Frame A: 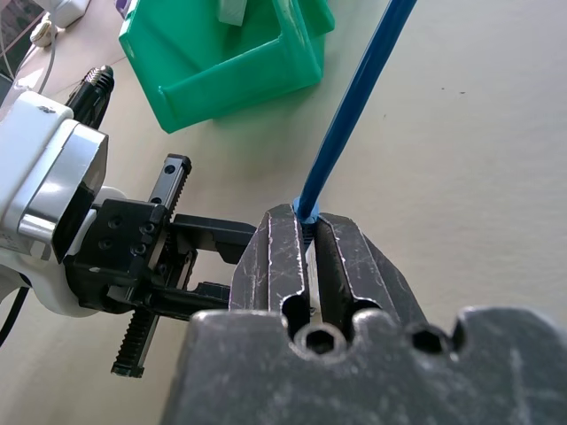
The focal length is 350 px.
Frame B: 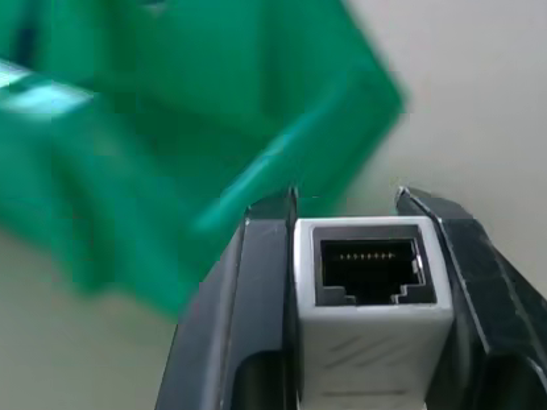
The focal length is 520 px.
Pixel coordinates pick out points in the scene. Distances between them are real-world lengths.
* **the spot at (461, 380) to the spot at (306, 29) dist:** 5.8 in
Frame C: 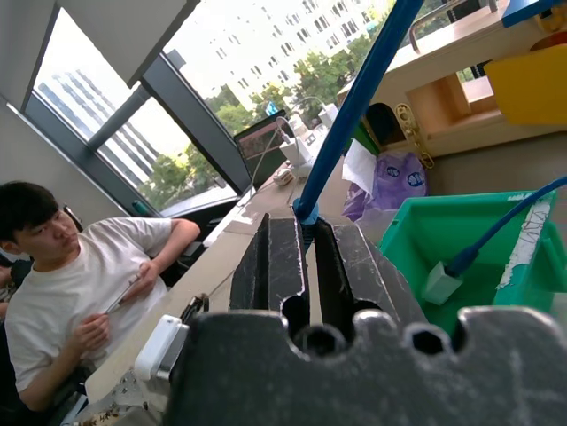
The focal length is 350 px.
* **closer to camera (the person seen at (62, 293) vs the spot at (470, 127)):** The spot at (470, 127)
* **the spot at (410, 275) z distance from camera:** 12.5 in
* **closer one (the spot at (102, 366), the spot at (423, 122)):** The spot at (423, 122)
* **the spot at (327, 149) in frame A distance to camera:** 3.3 in
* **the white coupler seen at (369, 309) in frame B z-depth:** 2.5 in
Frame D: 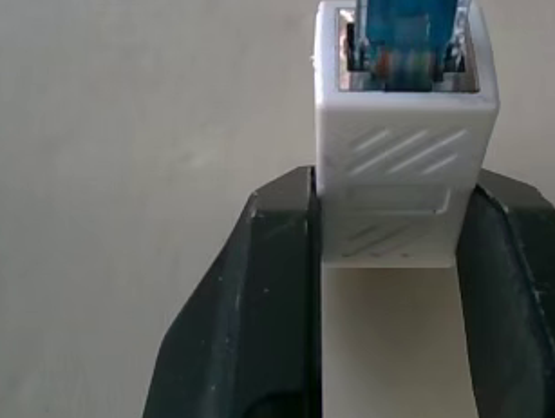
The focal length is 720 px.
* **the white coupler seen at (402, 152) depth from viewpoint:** 3.3 in
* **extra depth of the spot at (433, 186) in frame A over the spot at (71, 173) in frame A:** 1.7 in
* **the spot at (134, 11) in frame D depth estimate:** 4.4 in
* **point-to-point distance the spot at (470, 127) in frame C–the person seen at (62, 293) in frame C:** 40.7 in
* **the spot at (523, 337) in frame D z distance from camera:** 2.6 in
